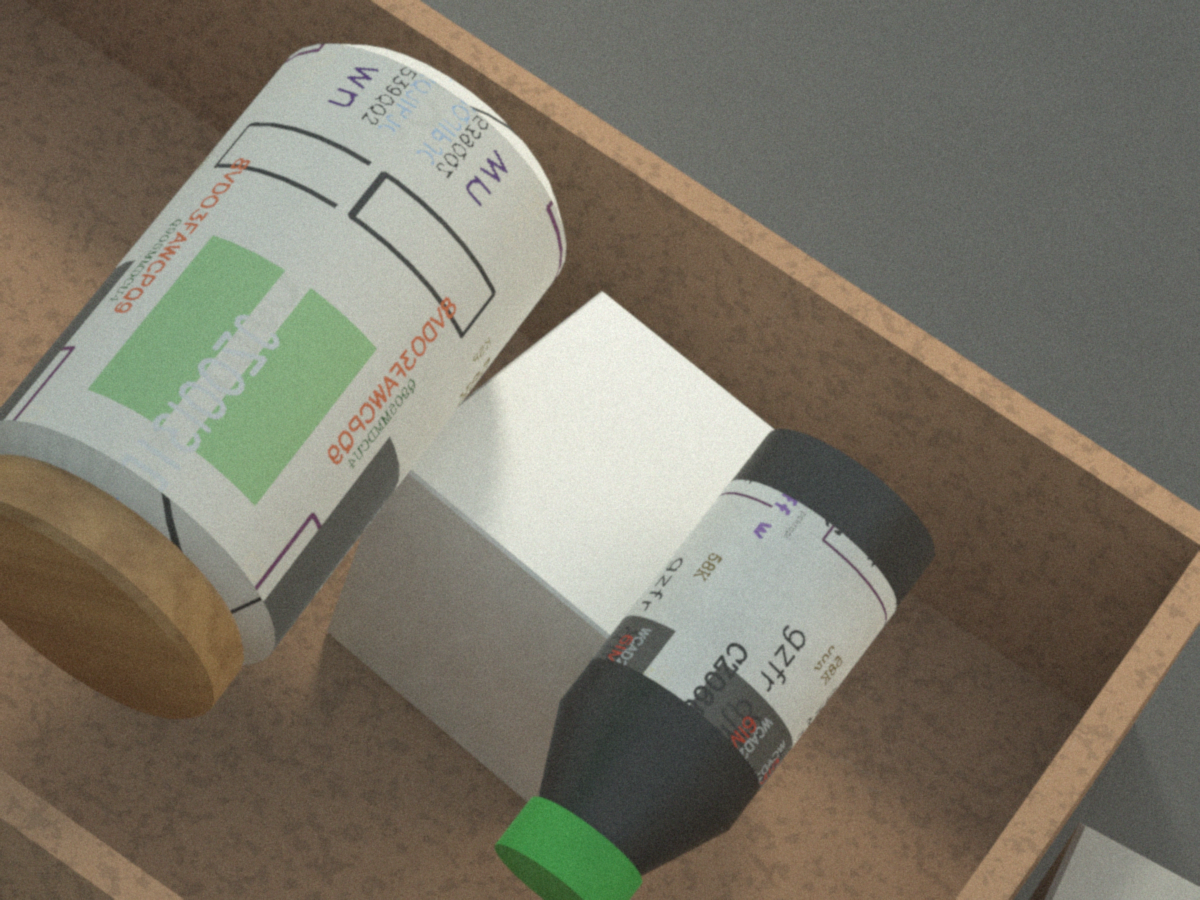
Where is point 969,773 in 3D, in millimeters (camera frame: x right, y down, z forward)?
(91, 79, 945)

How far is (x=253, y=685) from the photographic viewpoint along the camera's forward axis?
2.965 ft

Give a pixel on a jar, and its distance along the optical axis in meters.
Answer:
[264,373], 0.802 meters

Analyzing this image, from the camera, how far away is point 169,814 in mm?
875

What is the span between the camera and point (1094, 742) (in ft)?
2.843

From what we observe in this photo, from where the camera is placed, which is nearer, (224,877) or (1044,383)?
(224,877)

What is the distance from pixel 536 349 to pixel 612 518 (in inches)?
1.96

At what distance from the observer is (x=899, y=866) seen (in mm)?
921

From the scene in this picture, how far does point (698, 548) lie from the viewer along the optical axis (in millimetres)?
833

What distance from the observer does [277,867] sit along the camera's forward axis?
2.869 feet

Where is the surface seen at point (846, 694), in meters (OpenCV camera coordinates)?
(0.061, 0.060, 0.950)

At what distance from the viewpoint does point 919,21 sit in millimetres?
1116

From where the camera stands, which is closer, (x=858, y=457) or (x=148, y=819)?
(x=148, y=819)

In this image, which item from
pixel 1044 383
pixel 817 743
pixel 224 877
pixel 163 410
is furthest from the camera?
pixel 1044 383

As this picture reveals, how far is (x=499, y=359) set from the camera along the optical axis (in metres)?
0.987

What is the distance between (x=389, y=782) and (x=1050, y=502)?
0.571 feet

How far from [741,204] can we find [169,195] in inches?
6.32

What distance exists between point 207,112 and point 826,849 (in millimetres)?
258
